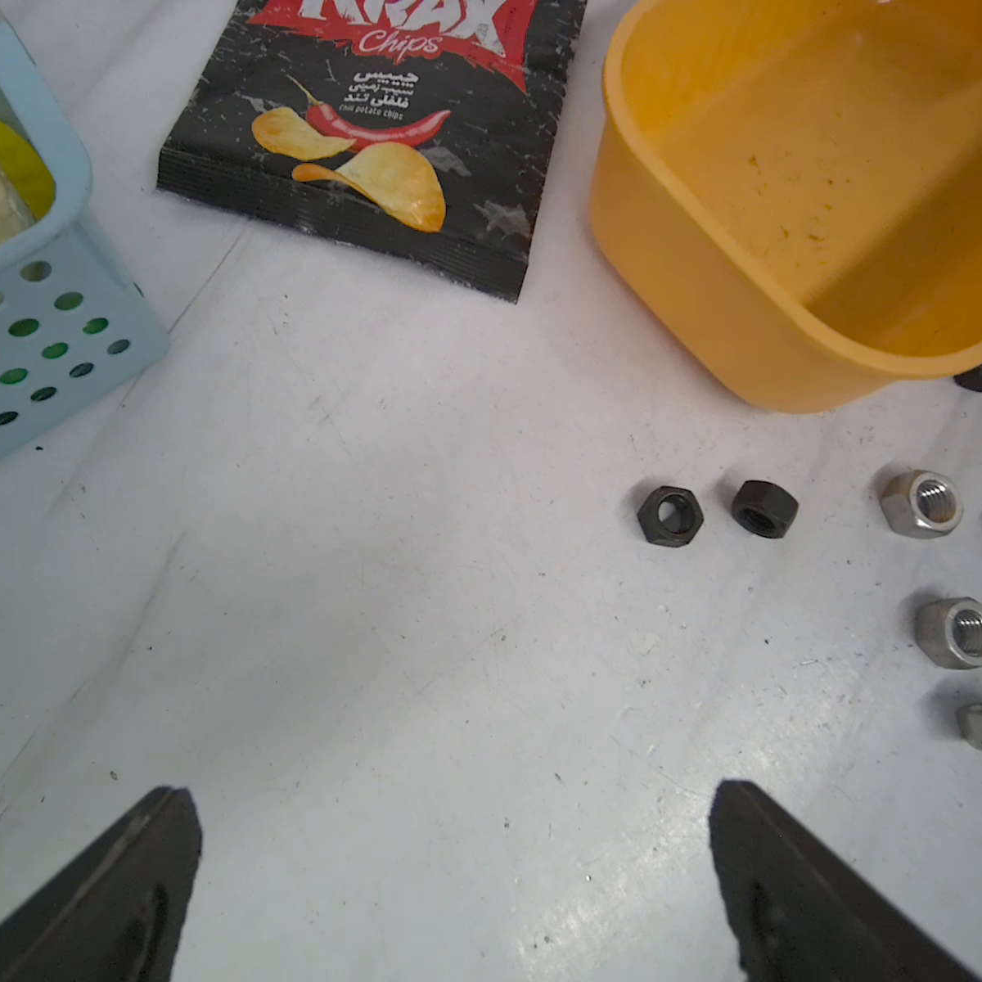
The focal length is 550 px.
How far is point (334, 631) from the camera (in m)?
0.207
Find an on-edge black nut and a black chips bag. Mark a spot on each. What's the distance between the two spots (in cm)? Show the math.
On-edge black nut: at (669, 529), depth: about 22.1 cm
Black chips bag: at (370, 120), depth: about 23.7 cm
Offset in the image plane: about 20.4 cm
Depth offset = 23.7 - 22.1 = 1.6 cm
Straight-line distance = sqrt(offset in the image plane^2 + depth offset^2) = sqrt(20.4^2 + 1.6^2) = 20.5 cm
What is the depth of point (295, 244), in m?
0.238
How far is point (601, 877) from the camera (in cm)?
19.7
